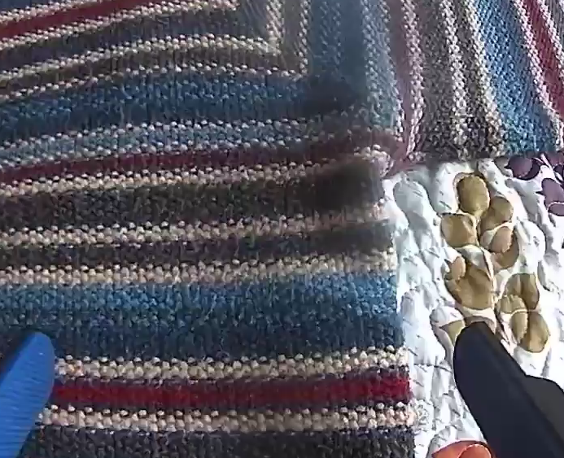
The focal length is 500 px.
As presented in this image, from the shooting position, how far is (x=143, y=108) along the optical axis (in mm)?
224

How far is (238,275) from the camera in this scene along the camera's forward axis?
20.0 cm

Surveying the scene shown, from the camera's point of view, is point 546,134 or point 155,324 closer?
point 155,324

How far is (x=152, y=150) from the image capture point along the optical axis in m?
0.217

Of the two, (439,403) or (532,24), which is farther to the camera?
(532,24)

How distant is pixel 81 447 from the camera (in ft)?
0.560

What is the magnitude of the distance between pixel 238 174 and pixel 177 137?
0.034m

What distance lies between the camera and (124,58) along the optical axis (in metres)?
0.232

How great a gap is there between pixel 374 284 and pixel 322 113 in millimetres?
81

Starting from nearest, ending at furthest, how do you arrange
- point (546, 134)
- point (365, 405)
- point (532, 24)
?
point (365, 405)
point (546, 134)
point (532, 24)

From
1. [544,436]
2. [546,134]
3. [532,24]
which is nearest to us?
[544,436]

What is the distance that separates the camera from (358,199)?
8.07 inches

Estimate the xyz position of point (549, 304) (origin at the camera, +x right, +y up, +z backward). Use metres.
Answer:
(0.128, -0.038, -0.213)

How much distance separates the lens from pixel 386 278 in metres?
0.200

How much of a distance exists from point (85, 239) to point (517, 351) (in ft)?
0.644

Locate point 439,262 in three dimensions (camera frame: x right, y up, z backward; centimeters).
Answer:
(7.1, -1.6, -21.7)

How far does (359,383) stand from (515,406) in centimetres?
10.6

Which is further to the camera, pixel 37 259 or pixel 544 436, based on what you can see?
pixel 37 259

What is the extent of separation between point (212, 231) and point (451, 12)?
193mm

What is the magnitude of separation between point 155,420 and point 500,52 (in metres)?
0.265

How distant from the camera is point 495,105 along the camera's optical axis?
0.241 metres

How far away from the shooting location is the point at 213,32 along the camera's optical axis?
240mm

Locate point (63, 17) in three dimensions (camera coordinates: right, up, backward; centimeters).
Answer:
(-12.2, 11.7, -24.2)
